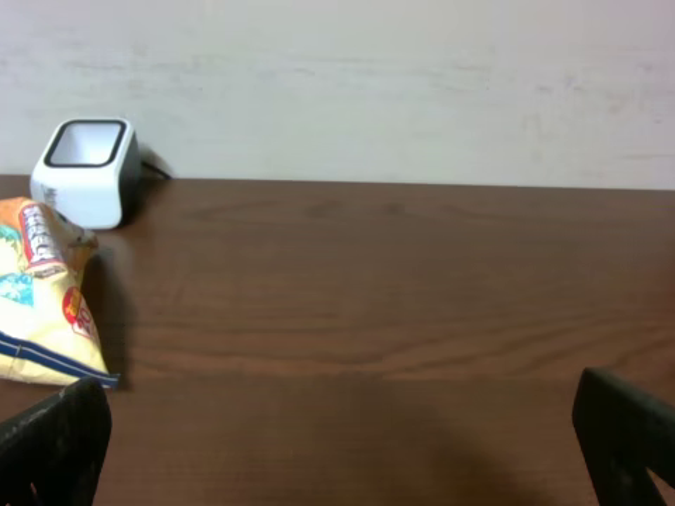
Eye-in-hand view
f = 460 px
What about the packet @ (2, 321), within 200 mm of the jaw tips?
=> No
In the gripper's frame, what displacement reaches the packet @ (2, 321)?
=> Left by 212 mm, down by 89 mm, forward by 170 mm
